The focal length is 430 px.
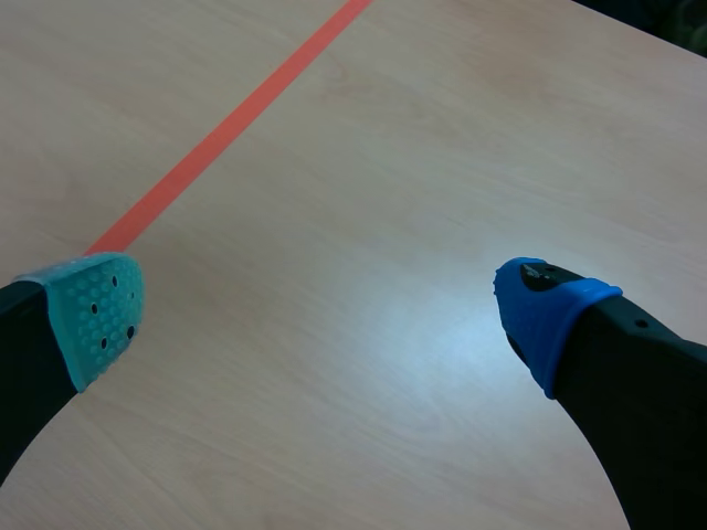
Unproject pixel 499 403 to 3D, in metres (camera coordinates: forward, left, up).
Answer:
(0.287, -0.093, -0.094)

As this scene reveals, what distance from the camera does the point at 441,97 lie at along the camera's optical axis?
0.415 m

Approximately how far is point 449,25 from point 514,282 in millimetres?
456

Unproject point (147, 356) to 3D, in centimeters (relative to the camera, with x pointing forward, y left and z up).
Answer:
(27.2, 13.5, -5.9)

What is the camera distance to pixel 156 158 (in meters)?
0.341

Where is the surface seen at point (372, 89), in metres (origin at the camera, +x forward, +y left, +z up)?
(0.408, -0.012, 0.164)

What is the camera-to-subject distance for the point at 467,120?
15.93 inches

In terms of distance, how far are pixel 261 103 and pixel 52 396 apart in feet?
1.134

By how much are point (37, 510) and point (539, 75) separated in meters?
0.537

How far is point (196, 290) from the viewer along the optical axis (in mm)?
296

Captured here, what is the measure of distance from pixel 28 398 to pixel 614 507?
317 mm

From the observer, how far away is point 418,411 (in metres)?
0.278

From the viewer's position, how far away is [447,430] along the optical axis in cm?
27.5

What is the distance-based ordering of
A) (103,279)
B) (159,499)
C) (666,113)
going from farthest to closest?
1. (666,113)
2. (159,499)
3. (103,279)

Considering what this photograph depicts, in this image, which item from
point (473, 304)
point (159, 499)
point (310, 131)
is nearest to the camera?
point (159, 499)

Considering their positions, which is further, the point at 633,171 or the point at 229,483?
the point at 633,171

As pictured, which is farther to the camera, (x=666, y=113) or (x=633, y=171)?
(x=666, y=113)

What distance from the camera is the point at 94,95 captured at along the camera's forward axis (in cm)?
36.3

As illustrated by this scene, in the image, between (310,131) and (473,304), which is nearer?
(473,304)

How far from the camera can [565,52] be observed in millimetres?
474

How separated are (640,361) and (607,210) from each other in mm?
357

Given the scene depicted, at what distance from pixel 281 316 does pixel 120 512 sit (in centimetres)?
14.1

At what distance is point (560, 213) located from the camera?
1.206ft
